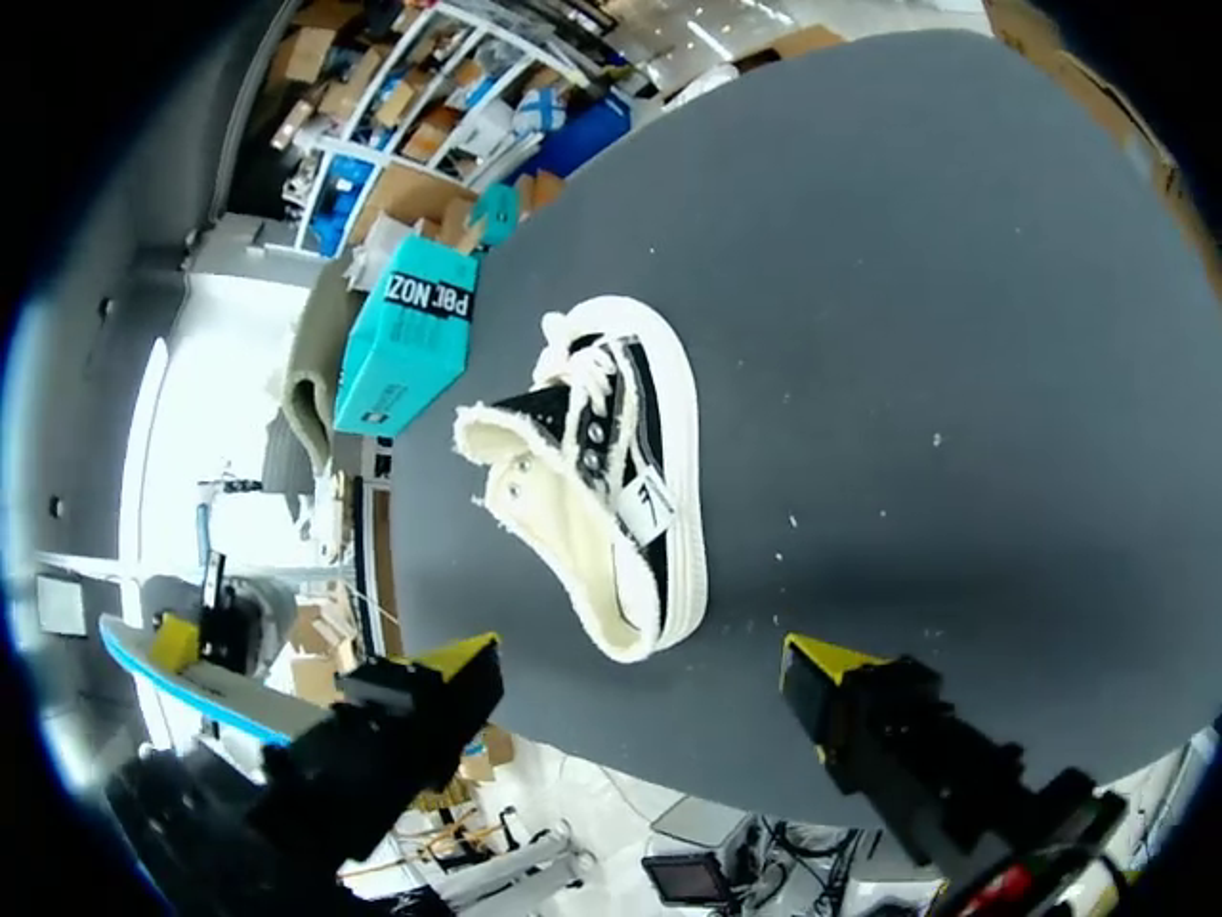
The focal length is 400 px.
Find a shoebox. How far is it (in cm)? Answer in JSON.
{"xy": [405, 354], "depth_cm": 44.7}
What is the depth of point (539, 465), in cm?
26.2
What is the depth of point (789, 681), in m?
0.093
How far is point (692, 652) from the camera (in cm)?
25.8
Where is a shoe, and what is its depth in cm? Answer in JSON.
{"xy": [592, 457], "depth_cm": 21.1}
